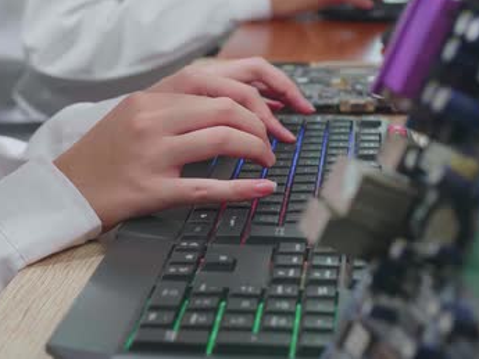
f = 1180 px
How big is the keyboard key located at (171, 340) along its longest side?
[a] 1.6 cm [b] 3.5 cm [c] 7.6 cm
b
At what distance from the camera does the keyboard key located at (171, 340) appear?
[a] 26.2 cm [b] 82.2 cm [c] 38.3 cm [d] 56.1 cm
d
